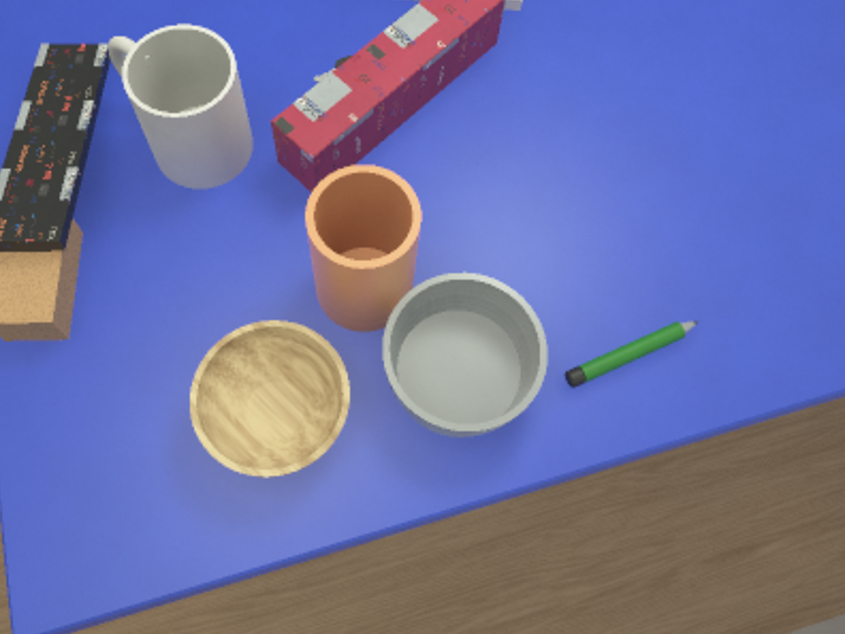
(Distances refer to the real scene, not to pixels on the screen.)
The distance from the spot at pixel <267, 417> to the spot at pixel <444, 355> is 120 mm.
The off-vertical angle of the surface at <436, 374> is 90 degrees.
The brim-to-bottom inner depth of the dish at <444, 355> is 41 mm.
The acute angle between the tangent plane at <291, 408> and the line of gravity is 89 degrees.
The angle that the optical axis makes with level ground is 70 degrees.
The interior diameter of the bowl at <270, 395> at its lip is 87 mm.
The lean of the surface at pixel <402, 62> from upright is 89 degrees.
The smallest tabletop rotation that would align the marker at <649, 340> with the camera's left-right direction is 25 degrees.
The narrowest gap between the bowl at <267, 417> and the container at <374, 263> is 21 mm.
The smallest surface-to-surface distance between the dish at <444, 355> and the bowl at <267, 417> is 23 mm.
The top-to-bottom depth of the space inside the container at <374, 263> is 105 mm.
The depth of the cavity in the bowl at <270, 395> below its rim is 33 mm.
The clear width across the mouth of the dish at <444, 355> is 92 mm.
